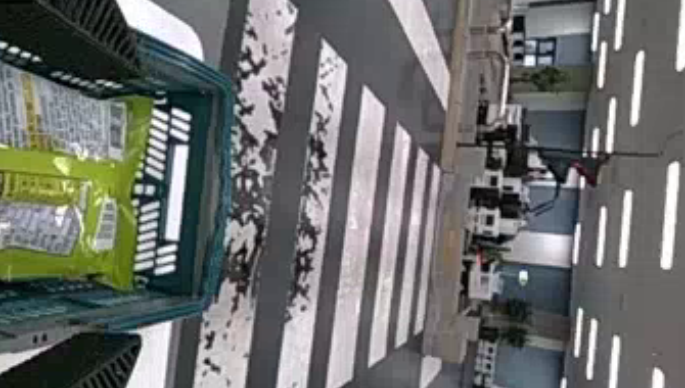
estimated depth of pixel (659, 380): 5.11 m
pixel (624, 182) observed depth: 7.94 m
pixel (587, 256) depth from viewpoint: 10.96 m
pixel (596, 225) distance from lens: 10.32 m
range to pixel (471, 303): 9.23 m
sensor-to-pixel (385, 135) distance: 3.82 m
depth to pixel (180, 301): 0.35 m
